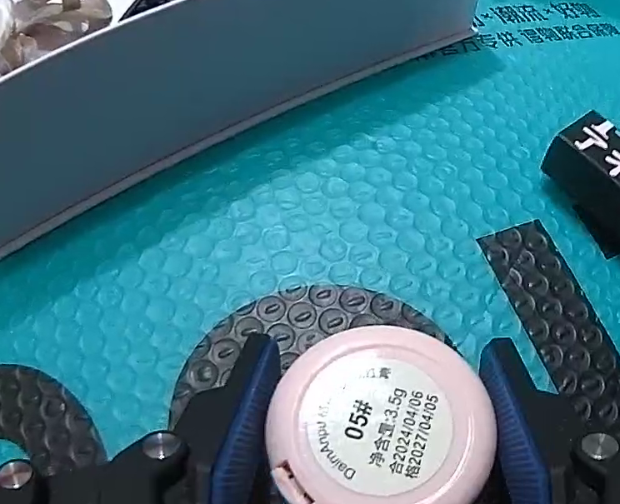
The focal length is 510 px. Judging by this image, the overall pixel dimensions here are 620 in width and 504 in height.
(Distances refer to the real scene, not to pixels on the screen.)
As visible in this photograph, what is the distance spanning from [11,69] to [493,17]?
0.226m

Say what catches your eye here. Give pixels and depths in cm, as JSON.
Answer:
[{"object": "open lavender box", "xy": [209, 84], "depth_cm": 15.5}, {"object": "round pink compact", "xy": [381, 437], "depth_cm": 9.4}, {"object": "teal bubble mat", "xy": [292, 167], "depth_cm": 16.8}]

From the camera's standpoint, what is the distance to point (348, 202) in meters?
0.160

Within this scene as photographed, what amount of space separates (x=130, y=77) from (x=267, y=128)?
5.7cm

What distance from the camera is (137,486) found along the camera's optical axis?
0.070m

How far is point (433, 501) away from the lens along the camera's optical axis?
3.43 inches

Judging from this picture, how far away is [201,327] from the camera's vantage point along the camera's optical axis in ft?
0.453

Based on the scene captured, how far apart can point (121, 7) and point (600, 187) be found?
0.231 meters

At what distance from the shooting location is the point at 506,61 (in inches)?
7.89

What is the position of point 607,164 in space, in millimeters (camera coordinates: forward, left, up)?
(139, -93, 27)

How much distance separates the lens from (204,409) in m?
0.092

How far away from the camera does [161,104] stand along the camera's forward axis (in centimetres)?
15.0

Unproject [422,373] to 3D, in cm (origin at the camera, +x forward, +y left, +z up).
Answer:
(10.2, -2.3, -2.5)

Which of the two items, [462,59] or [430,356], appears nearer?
[430,356]

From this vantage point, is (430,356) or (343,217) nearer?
(430,356)

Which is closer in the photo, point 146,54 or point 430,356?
point 430,356

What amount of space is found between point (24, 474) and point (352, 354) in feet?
0.225

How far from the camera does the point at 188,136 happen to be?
16.5 cm
